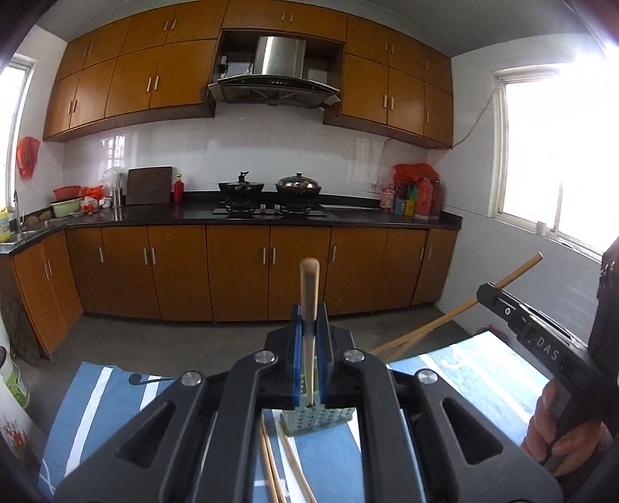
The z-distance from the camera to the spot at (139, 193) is 1.5 m.
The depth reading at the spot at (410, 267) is 1.7 m.
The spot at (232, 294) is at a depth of 1.4 m.
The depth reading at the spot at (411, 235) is 1.6 m.
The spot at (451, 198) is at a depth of 1.8 m.
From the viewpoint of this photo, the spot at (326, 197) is 2.0 m away.
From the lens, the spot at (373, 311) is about 1.9 m away.
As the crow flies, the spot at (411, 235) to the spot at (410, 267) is 0.3 m.
